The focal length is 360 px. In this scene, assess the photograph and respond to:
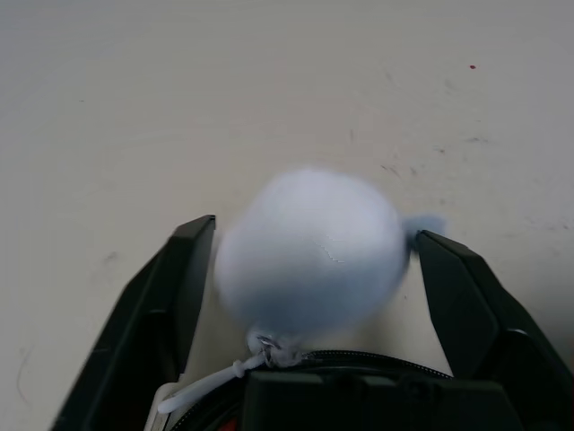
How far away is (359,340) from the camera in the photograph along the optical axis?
0.645ft

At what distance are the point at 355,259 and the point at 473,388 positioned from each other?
2.74 inches

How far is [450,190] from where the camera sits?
0.751ft

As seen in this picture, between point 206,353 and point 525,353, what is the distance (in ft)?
0.530

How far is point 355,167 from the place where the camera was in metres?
0.241

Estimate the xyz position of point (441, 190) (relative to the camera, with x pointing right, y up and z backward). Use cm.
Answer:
(10.0, 1.7, -22.9)

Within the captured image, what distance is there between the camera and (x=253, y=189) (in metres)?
0.233

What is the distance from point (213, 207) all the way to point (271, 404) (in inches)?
7.17

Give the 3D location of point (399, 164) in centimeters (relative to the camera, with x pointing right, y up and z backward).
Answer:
(7.6, 3.6, -24.1)

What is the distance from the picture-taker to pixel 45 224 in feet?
0.762

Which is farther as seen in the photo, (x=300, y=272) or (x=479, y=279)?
(x=300, y=272)

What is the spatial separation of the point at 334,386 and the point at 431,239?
7.7cm

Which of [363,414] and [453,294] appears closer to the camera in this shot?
[363,414]

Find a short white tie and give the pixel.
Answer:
[211,388]

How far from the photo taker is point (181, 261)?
0.309 ft

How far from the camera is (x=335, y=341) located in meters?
0.193

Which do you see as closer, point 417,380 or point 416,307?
point 417,380

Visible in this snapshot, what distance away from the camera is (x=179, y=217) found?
0.748ft
